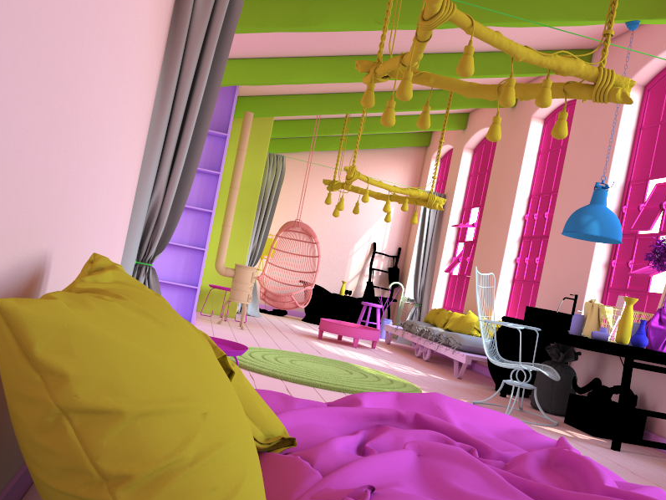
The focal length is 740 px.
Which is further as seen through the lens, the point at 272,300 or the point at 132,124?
the point at 272,300

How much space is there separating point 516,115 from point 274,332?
4.65 metres

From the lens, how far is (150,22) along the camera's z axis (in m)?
3.46

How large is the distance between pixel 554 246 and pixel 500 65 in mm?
2198

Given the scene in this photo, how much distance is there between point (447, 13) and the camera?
4.16m

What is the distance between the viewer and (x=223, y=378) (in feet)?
5.26

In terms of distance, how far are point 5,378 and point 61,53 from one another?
36.8 inches

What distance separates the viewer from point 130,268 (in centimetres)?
422

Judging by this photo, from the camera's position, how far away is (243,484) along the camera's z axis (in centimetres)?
140

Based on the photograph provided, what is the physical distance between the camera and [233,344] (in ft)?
12.7

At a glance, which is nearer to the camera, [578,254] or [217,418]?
[217,418]

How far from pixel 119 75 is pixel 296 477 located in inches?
67.0

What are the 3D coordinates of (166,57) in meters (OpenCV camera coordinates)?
(-0.98, -1.14, 4.41)

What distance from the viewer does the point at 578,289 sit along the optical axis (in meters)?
8.10

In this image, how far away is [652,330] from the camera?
6018mm

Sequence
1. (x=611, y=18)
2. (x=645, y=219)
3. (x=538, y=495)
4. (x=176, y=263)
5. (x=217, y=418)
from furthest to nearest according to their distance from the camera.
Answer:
(x=176, y=263) → (x=645, y=219) → (x=611, y=18) → (x=538, y=495) → (x=217, y=418)

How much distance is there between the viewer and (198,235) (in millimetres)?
9129

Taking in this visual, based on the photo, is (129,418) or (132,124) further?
(132,124)

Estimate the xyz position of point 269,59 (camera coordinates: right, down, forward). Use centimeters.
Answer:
(-70, -209, 826)

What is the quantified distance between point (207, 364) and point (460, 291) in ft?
35.9

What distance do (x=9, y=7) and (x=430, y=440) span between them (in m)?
1.84

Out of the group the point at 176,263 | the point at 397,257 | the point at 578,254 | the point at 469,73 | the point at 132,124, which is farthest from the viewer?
the point at 397,257

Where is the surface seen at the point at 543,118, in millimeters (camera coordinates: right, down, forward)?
(2879, -1796, 10340)
